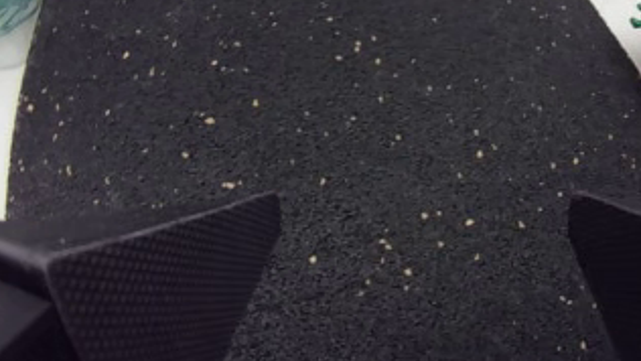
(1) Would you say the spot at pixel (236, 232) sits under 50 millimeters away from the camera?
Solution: nope
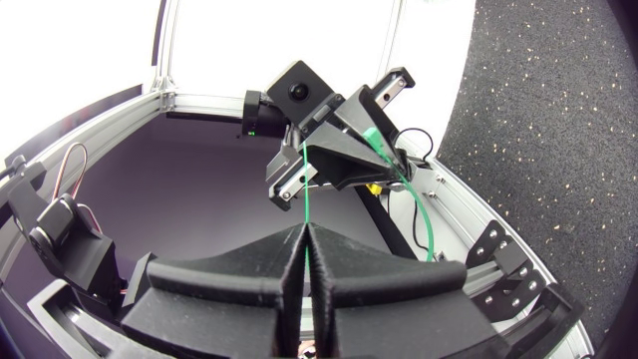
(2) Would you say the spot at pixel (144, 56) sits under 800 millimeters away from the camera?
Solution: yep
